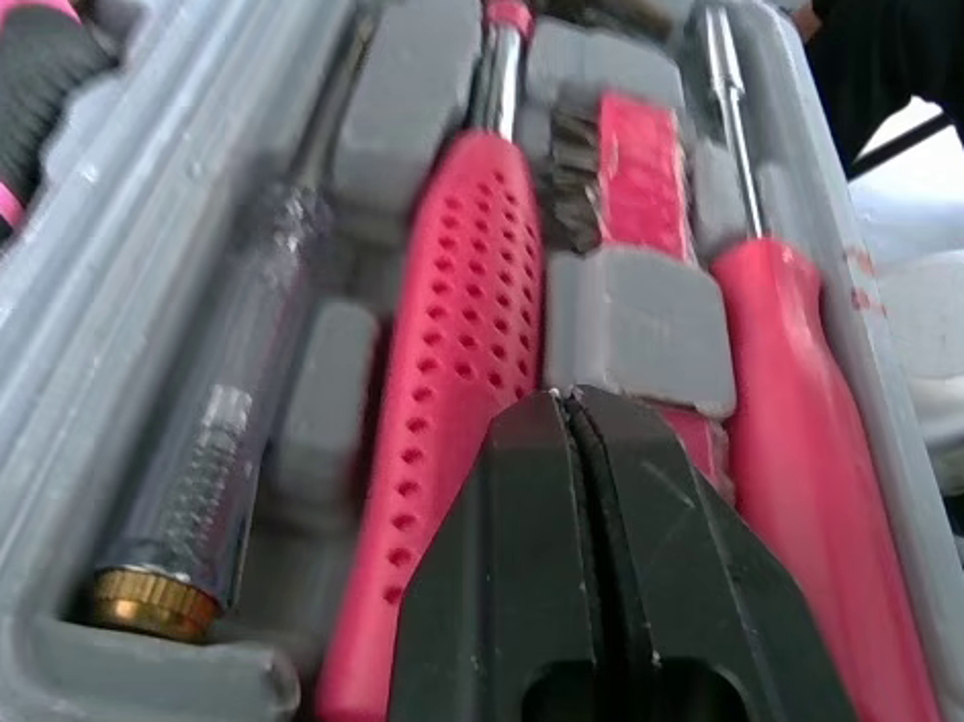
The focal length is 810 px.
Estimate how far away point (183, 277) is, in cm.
10.1
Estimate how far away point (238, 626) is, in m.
0.090
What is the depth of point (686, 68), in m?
0.185
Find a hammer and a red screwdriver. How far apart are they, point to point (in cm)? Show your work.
Hammer: pixel (457, 318), depth ≈ 11.0 cm
Red screwdriver: pixel (815, 459), depth ≈ 11.2 cm
Offset in the image plane ≈ 5.4 cm
Depth offset = 11.2 − 11.0 = 0.2 cm
Distance = √(offset in the image plane² + depth offset²) = √(5.4² + 0.2²) = 5.4 cm
